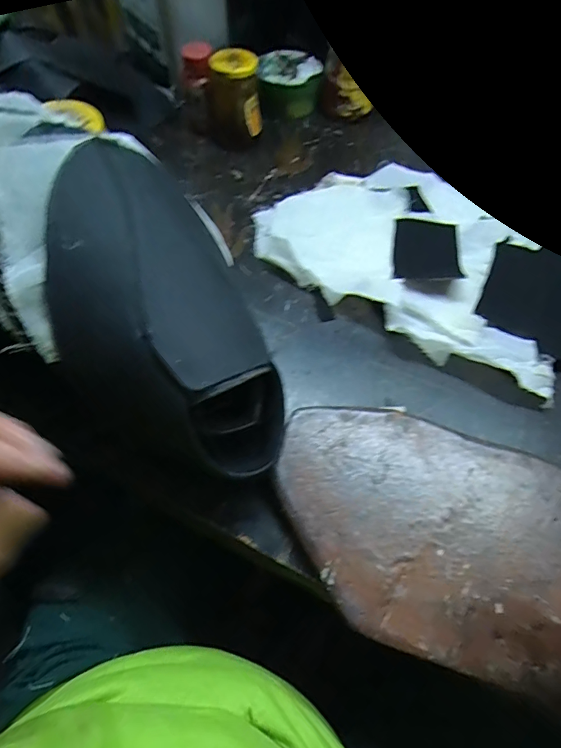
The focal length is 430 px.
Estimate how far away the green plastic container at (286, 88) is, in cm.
62.3
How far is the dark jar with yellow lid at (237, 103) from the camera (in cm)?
55.4
